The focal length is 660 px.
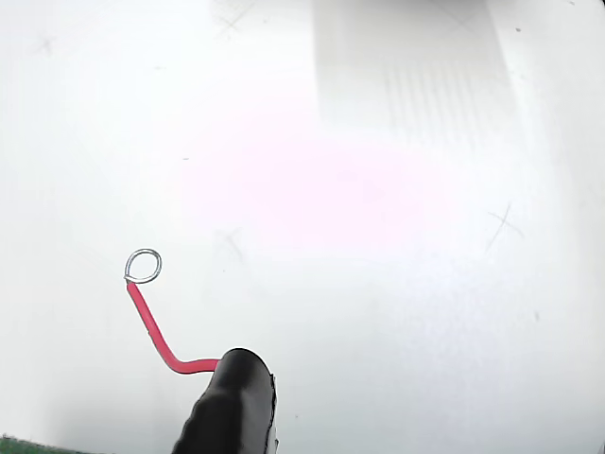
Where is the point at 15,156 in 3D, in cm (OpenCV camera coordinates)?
(-14.3, -3.4, 27.2)

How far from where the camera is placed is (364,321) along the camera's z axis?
0.782 ft

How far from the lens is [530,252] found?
0.25 meters

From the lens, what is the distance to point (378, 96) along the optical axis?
27.9cm

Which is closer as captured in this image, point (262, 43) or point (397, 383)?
point (397, 383)

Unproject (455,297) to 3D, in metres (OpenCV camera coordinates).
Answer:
(0.051, 0.026, 0.241)

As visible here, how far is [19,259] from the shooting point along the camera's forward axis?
9.88 inches

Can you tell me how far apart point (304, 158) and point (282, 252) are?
4.2cm

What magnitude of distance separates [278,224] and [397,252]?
0.155 feet

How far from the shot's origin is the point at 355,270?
0.25 meters

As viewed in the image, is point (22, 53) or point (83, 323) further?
point (22, 53)

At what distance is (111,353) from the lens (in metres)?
0.23

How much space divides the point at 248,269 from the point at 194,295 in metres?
0.02

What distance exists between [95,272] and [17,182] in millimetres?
65

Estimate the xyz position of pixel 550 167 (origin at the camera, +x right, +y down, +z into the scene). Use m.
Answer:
(0.099, -0.026, 0.263)

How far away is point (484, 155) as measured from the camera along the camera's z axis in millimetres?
266

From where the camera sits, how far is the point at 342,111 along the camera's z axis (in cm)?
27.6

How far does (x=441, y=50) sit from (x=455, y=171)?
65 mm

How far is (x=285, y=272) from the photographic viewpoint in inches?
9.72

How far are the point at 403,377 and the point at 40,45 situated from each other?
244 mm
